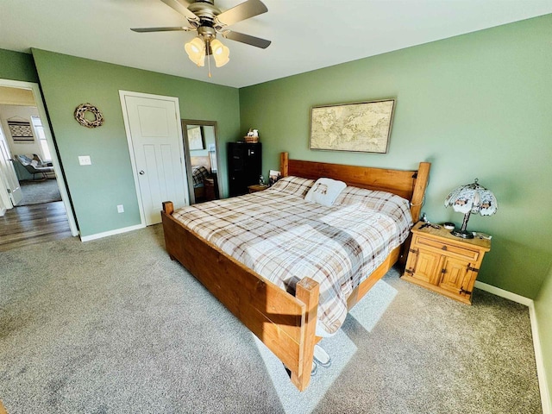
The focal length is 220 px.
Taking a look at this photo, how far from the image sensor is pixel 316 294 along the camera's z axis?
1152 mm

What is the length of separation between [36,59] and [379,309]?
4.61 m

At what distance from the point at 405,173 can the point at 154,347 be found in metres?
2.99

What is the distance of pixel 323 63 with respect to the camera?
293 centimetres

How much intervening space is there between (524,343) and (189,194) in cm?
461

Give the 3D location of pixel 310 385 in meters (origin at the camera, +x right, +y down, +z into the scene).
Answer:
(0.22, 1.10, 1.33)

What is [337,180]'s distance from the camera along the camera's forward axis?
10.3ft

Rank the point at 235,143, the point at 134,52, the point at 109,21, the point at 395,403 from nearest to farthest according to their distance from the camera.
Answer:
the point at 395,403
the point at 109,21
the point at 134,52
the point at 235,143

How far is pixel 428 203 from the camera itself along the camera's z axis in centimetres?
252

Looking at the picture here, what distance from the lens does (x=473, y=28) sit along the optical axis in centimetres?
195

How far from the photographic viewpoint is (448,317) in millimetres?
1849

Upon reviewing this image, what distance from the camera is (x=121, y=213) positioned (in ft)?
11.3

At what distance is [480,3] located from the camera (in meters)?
1.60

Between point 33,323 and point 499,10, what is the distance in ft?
14.7

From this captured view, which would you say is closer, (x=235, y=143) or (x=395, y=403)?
(x=395, y=403)

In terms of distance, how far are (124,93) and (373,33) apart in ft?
11.0

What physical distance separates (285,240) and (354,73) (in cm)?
246

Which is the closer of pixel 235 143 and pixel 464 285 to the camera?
pixel 464 285

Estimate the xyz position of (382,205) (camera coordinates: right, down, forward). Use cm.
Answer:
(121, -1, 244)

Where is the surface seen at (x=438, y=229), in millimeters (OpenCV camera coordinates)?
(1691, 238, 2242)

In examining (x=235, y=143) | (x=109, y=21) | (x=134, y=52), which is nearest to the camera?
(x=109, y=21)

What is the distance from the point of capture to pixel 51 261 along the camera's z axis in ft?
8.63
